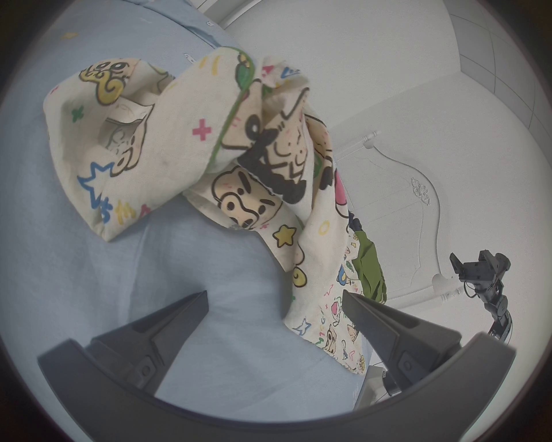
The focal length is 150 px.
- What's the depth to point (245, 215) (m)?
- 0.091 m
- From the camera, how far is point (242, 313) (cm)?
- 9.4 cm
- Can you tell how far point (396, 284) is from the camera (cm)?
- 72.6 cm
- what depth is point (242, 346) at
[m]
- 0.081 m
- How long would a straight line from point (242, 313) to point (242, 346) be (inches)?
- 0.9 in
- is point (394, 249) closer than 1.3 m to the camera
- Yes
